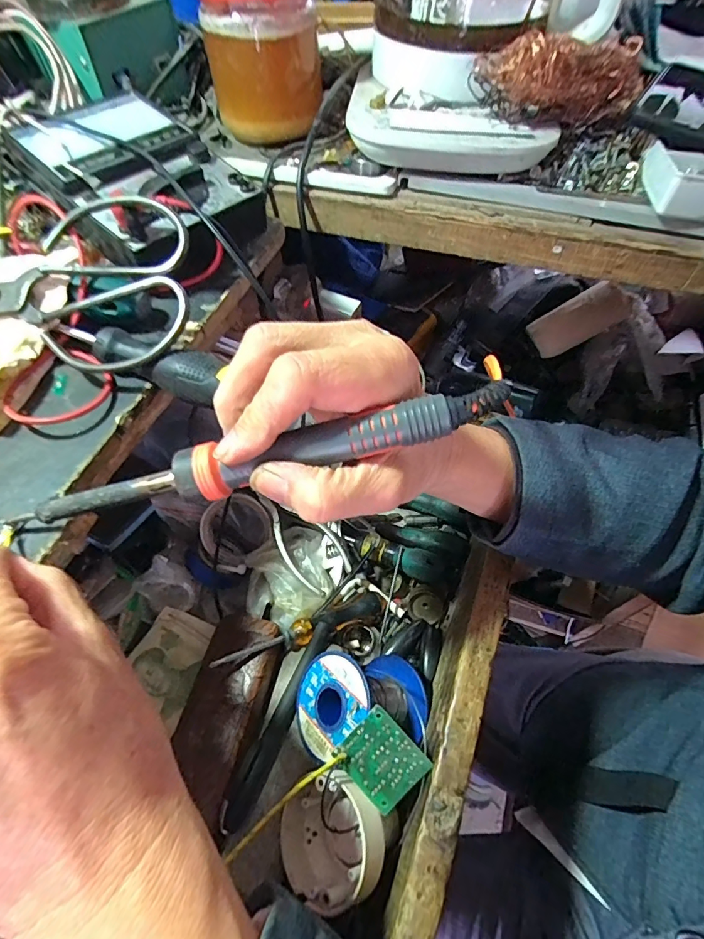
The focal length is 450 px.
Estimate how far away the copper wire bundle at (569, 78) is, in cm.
33.6
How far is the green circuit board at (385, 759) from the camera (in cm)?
25.5
